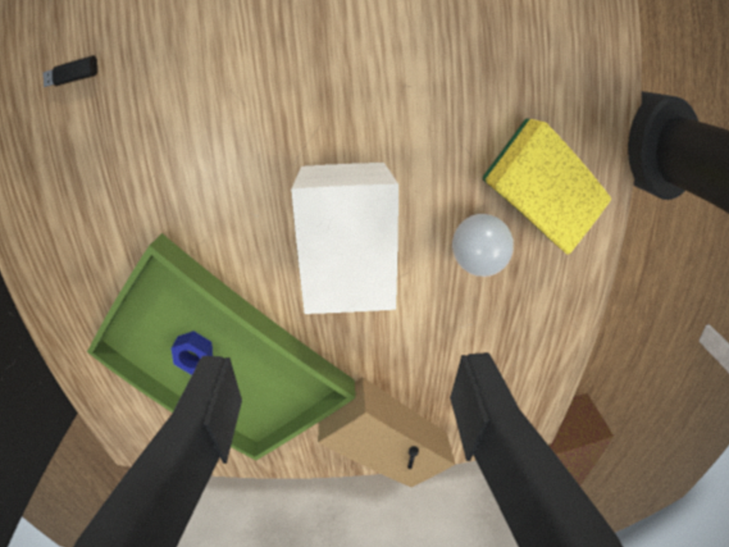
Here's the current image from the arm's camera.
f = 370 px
how far away is the tray at (256, 365) from the camera in this shot
approx. 304 mm
Determine whether the box at (386, 436) is located at a distance greater than 570 mm from the camera. (Y/N)
N
Judging by depth only, is the sponge at (547, 183) nearer to the viewer than the bolt at (413, 452)? (Y/N)
Y
